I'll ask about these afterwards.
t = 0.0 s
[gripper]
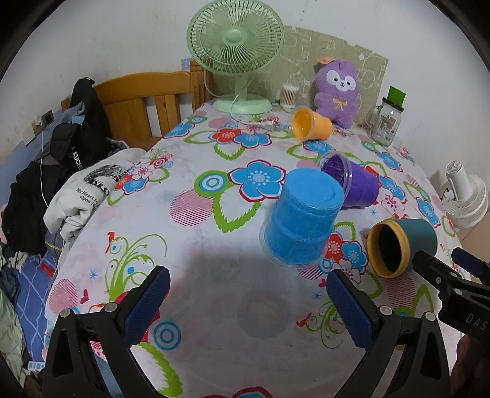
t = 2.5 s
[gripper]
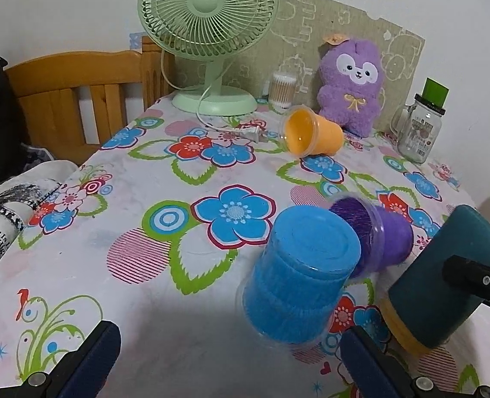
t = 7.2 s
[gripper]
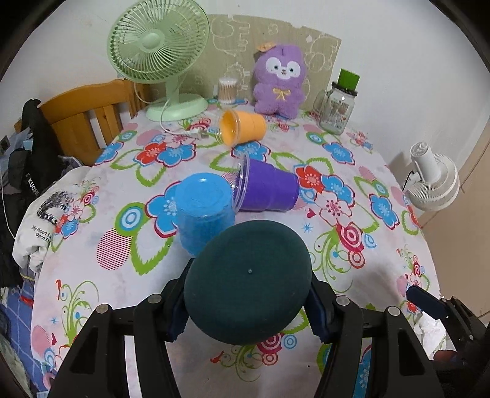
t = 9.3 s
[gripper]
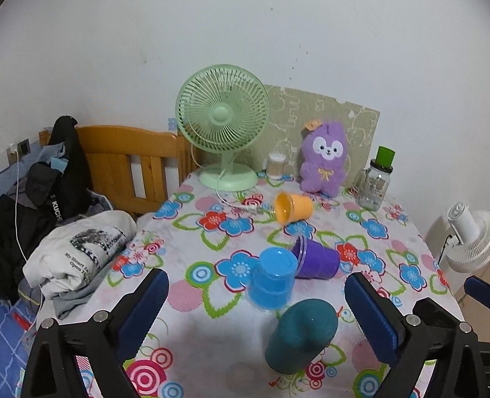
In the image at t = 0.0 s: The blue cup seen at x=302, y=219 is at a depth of 14 centimeters.
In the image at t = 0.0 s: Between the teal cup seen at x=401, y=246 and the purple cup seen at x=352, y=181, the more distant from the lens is the purple cup.
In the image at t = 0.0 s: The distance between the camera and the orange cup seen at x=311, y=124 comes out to 33 centimeters.
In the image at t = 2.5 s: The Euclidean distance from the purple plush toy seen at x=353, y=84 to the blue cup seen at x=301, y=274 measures 48 centimeters.
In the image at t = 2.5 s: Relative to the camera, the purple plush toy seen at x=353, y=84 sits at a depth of 47 centimeters.
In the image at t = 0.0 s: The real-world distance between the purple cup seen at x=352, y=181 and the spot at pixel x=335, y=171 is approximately 3 centimeters.
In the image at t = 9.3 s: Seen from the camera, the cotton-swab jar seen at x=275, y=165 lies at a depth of 67 centimeters.
